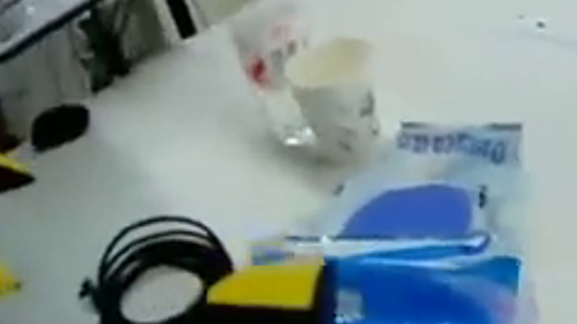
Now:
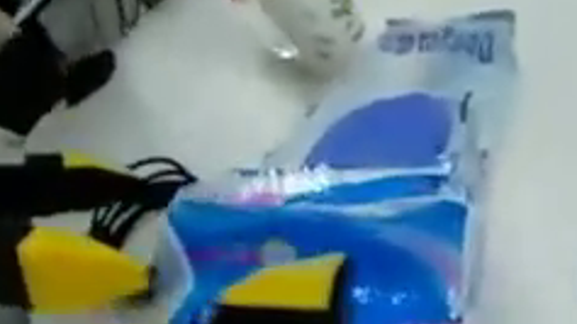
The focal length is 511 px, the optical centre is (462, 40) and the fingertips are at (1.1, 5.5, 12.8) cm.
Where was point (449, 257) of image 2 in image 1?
[505, 299]
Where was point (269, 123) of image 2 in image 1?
[278, 197]
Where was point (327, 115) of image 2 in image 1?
[355, 196]
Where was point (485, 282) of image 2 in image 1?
[535, 319]
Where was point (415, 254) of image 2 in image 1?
[474, 298]
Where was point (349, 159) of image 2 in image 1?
[383, 233]
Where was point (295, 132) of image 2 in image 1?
[326, 208]
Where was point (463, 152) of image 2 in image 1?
[490, 230]
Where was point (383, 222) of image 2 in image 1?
[447, 273]
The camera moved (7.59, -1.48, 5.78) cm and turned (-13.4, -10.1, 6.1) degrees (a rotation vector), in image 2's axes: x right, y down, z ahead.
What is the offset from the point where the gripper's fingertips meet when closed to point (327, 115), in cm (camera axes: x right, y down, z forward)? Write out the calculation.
Match in image 1: (355, 196)
Lens distortion: small
With the camera's turn undone = (355, 196) rotated by (13.4, 10.1, -6.1) degrees = (459, 75)
Shift in x = 459 - 327 = 132 px
Pixels from centre = 459 - 462 = -3 px
Depth = (focal length * move right - pixels from centre * move ahead) / shift = (511 * 7.59 - (-3) * 5.78) / 132 = (3878.49 - (-17.34)) / 132 = 3895.83 / 132 = 29.5 cm
Right of the camera: about -8.1 cm
Down from the camera: about 4.5 cm
Offset = (right, down, depth) - fingertips = (-8.1, 4.5, 29.5) - (1.1, 5.5, 12.8) = (-9.2, -1.0, 16.7) cm
Between the fingers? no
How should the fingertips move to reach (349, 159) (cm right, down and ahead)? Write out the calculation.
Match in image 1: (383, 233)
Lens distortion: large, but it has little effect on this depth
With the camera's turn undone = (383, 233) rotated by (13.4, 10.1, -6.1) degrees = (489, 106)
Shift in x = 489 - 349 = 140 px
Pixels from centre = 489 - 462 = 27 px
Depth = (focal length * move right - pixels from centre * move ahead) / shift = (511 * 7.59 - 27 * 5.78) / 140 = (3878.49 - 156.06) / 140 = 3722.43 / 140 = 26.6 cm
Right of the camera: about -6.1 cm
Down from the camera: about 6.4 cm
Offset = (right, down, depth) - fingertips = (-6.1, 6.4, 26.6) - (1.1, 5.5, 12.8) = (-7.2, 0.9, 13.8) cm
Between the fingers? no
